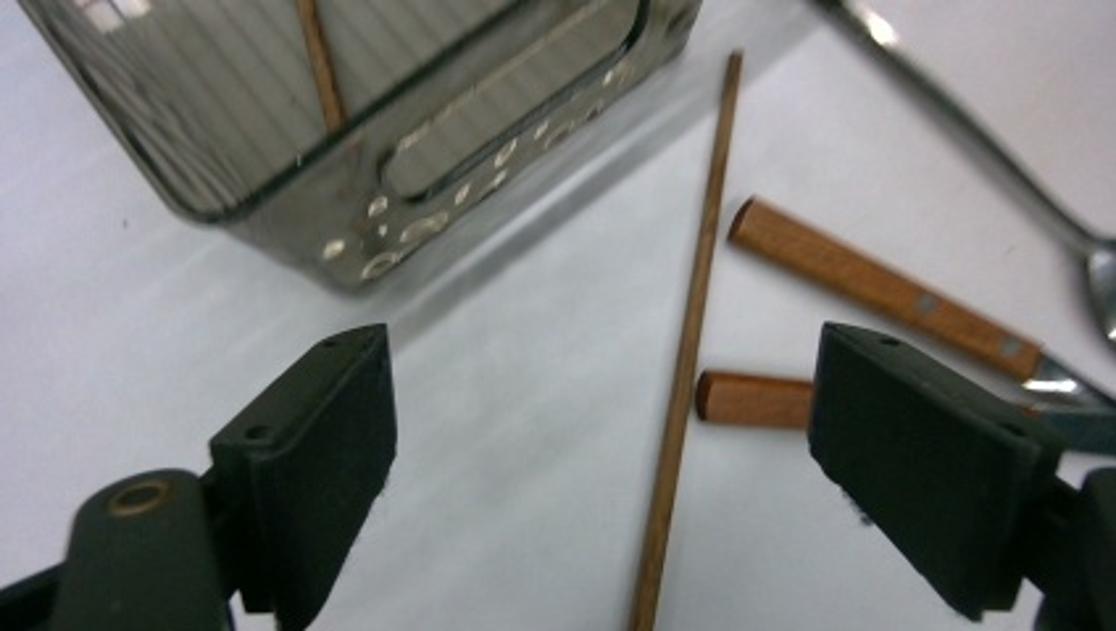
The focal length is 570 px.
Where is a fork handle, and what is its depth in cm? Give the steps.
Position in the image: (764, 230)
Opposite edges: (736, 216), (1035, 366)
Span in the image = sqrt((1035 - 736)**2 + (366 - 216)**2) = 335 px
Actual span ~ 9.8 cm
Distance = focal length * actual span / span in the image = 570 * 9.8 / 335 = 16.7 cm
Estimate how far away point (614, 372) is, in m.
0.181
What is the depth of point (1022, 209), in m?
0.192
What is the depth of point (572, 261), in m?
0.187
